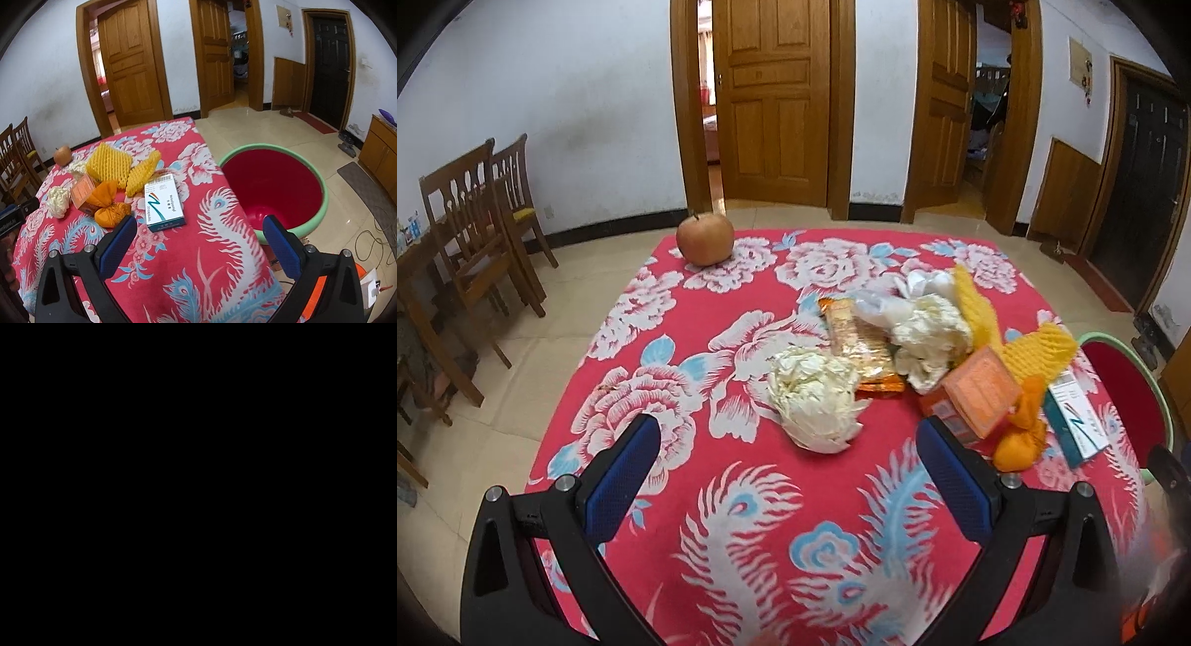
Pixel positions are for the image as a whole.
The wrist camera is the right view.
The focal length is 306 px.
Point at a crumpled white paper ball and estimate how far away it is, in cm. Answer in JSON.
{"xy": [817, 397], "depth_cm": 17.1}
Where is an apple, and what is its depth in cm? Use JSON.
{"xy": [705, 239], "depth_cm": 32.7}
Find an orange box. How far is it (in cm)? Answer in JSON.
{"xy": [976, 397], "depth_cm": 15.4}
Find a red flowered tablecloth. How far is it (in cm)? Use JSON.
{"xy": [745, 497], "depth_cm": 16.3}
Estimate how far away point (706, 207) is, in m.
1.810
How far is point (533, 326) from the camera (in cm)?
112.5
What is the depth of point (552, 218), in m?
1.600
